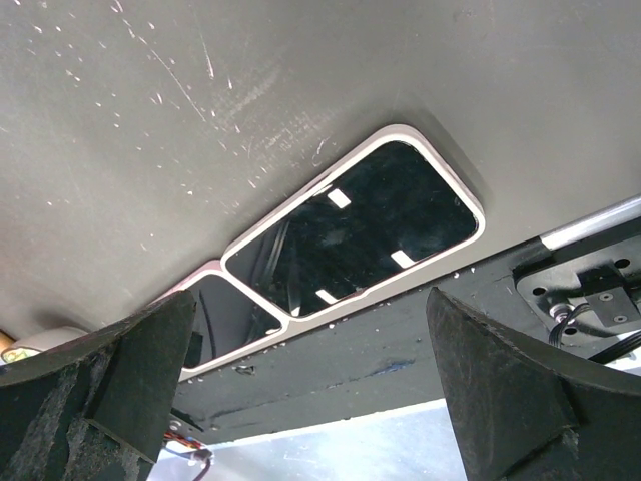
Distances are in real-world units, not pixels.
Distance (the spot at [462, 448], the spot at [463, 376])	2 centimeters
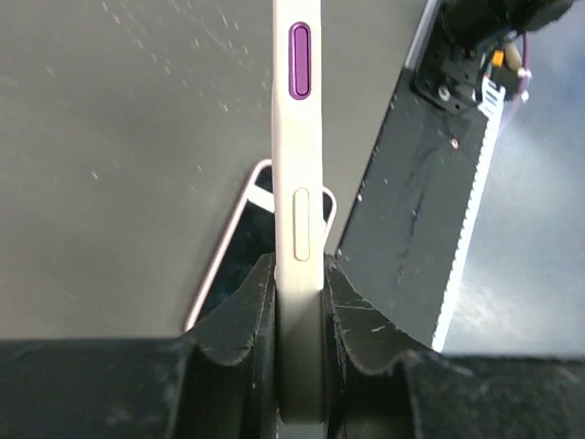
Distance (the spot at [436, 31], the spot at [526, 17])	10 centimeters
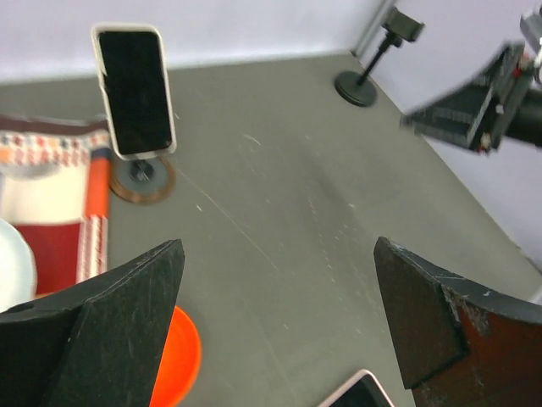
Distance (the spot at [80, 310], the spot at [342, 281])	47 centimeters
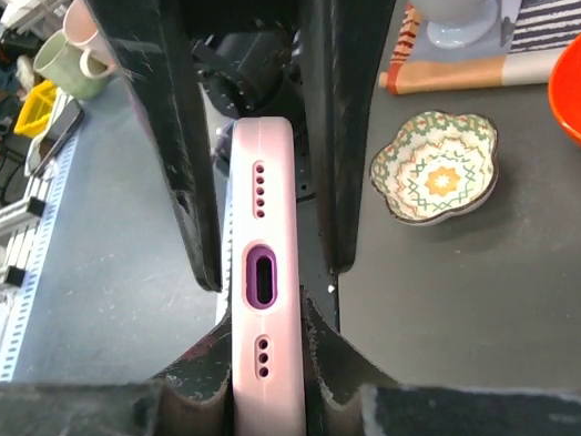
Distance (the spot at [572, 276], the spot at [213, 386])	29 centimeters
